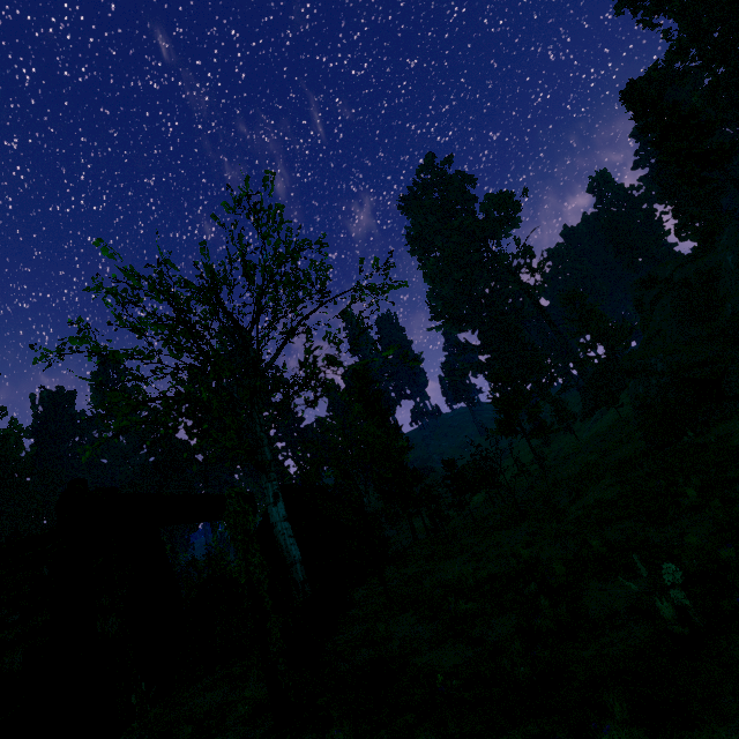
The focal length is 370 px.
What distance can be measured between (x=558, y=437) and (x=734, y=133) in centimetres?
6817

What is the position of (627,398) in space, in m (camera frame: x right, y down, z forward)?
(32.06, 3.66, 45.91)

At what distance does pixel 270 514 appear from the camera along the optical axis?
1309 centimetres

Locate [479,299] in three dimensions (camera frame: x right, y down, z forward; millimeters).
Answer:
(20424, -12939, 68438)

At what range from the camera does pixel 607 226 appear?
237ft

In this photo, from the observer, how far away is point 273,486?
530 inches

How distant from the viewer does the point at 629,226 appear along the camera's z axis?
223ft

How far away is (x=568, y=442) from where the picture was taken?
5466cm

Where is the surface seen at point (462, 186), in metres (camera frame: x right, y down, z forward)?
(18.76, -36.93, 74.56)

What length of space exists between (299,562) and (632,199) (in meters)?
97.3

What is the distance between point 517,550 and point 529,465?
51.4 m

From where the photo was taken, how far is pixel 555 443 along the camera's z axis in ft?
203

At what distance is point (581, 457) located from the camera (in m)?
31.2

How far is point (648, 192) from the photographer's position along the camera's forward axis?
7544cm

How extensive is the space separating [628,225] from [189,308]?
263ft

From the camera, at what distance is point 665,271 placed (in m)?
32.3
